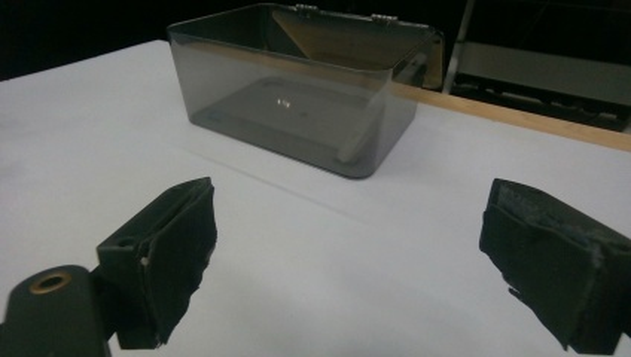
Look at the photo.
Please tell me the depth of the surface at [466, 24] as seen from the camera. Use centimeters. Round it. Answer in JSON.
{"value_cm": 147}

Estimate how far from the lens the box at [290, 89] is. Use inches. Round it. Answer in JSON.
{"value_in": 10}

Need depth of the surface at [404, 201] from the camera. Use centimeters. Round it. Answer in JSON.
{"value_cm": 27}

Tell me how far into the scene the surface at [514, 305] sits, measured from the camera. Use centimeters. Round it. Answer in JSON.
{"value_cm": 19}

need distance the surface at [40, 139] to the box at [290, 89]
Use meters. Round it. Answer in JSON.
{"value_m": 0.27}

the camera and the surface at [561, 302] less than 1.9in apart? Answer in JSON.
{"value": false}

